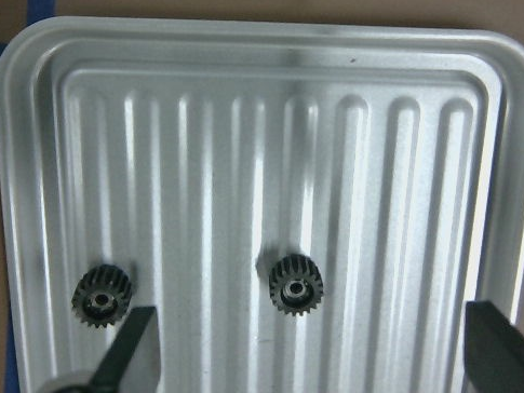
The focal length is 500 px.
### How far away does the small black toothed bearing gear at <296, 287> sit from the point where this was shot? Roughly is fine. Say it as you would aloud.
twenty centimetres

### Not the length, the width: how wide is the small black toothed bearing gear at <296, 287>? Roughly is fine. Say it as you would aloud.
two centimetres

